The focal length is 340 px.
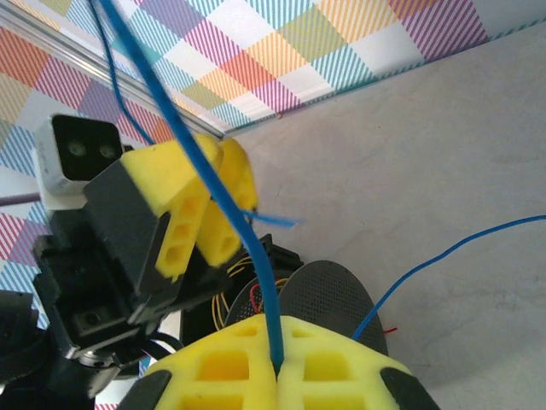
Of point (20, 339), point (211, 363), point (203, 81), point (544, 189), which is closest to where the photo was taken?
point (211, 363)

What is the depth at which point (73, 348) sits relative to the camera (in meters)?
0.138

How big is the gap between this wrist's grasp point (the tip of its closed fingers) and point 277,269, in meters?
0.405

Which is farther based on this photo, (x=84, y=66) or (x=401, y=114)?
(x=84, y=66)

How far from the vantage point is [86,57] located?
0.749 metres

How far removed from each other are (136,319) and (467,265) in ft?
1.167

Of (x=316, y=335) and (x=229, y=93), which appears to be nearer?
(x=316, y=335)

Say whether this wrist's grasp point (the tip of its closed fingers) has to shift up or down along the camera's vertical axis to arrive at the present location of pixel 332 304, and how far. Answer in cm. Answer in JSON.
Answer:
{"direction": "down", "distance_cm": 6.5}

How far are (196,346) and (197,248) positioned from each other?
0.345 feet

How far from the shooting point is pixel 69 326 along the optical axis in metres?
0.140

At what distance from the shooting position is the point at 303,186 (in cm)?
61.5

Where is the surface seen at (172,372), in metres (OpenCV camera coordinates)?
(-0.018, 0.031, 0.063)

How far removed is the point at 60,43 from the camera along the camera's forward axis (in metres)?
0.716

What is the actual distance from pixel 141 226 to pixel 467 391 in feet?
1.179

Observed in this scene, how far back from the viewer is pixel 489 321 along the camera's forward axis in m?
0.336

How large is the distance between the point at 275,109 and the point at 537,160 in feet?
1.755

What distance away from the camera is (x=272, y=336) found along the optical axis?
0.241 feet

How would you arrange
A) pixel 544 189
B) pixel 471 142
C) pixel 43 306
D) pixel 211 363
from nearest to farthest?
pixel 211 363 → pixel 43 306 → pixel 544 189 → pixel 471 142

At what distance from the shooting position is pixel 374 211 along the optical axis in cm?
48.3

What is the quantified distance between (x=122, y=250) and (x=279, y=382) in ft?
0.340

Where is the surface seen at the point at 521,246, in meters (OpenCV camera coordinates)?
(0.258, 0.041, 0.340)

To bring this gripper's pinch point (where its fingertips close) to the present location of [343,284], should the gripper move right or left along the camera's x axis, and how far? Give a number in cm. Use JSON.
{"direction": "right", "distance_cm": 8.0}

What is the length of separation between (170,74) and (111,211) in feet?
2.308

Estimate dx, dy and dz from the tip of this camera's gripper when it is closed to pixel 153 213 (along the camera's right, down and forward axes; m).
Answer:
(-0.046, -0.032, 0.036)

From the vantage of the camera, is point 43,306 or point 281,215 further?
point 281,215

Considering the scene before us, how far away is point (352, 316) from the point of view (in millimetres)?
362

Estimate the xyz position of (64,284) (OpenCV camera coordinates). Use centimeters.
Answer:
(-8.9, 3.4, 14.4)
